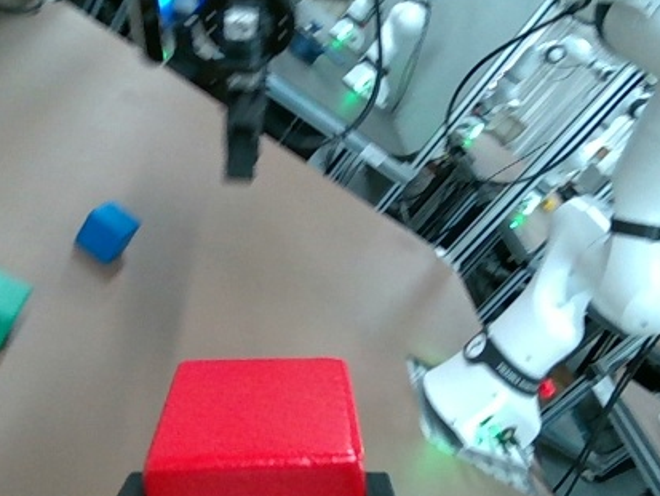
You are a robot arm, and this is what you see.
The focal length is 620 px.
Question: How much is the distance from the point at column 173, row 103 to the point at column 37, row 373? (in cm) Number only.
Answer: 87.4

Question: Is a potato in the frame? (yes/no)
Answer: No.

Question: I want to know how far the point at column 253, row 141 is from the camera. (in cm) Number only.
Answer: 48.5

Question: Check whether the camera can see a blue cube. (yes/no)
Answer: Yes.

